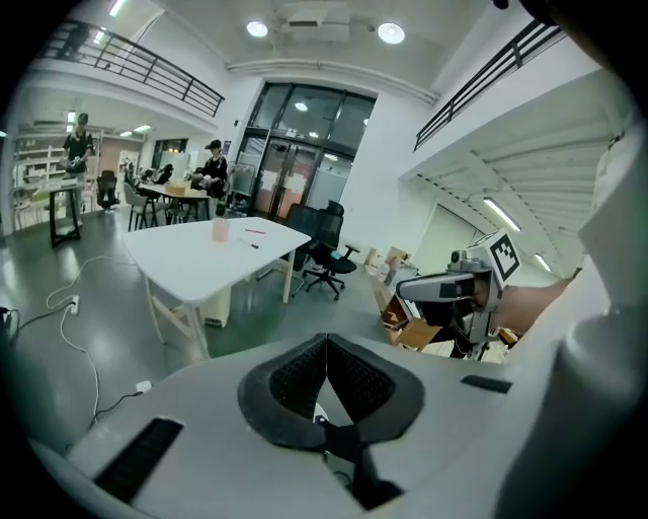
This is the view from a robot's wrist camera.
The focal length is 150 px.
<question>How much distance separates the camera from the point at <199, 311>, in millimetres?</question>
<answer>894</answer>
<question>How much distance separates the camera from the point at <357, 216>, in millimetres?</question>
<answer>3822</answer>
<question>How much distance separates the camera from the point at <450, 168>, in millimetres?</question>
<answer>2076</answer>
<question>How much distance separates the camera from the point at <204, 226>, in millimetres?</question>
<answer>774</answer>
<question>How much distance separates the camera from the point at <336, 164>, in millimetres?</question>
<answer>3904</answer>
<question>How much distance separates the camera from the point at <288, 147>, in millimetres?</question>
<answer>3792</answer>
